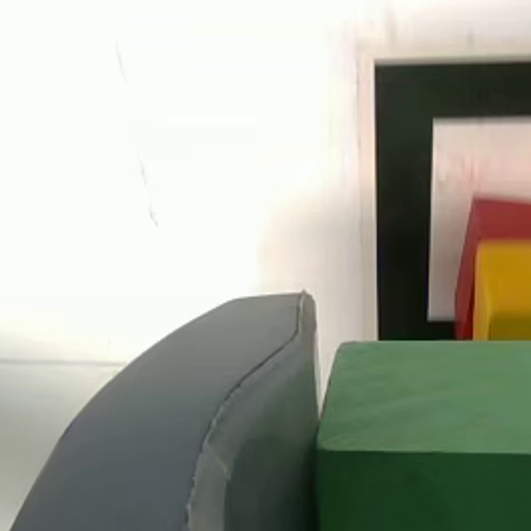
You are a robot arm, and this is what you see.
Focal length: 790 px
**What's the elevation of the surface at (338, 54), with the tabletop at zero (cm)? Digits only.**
0.0

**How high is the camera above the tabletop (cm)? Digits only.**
24.8

